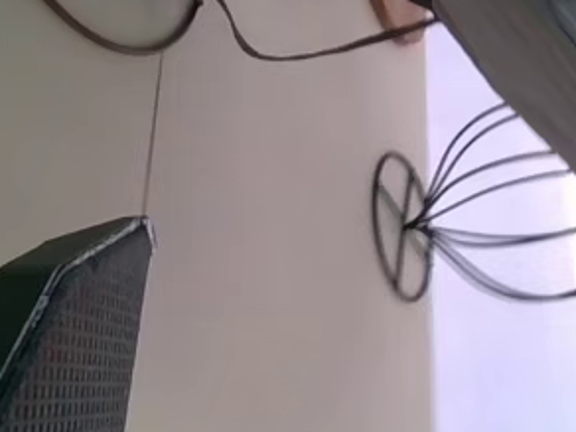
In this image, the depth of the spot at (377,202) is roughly 605 mm.
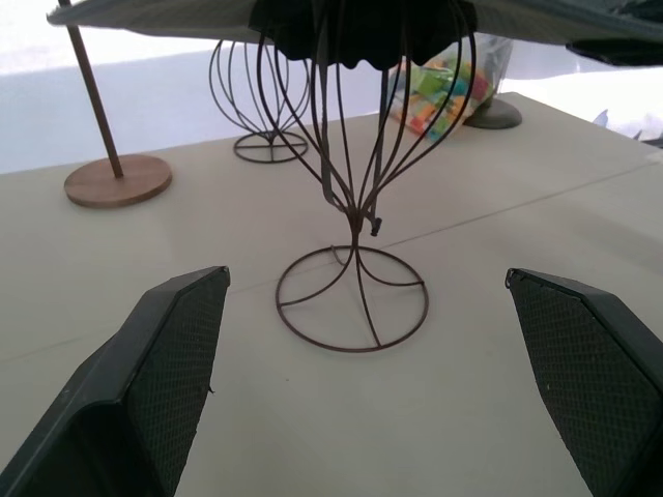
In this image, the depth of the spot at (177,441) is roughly 70 mm.
